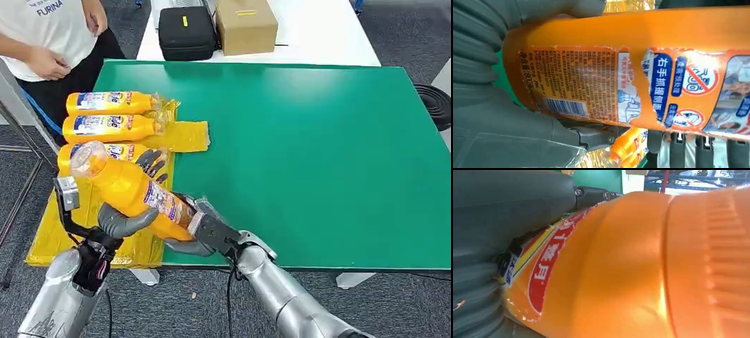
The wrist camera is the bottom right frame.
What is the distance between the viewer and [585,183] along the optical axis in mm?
540
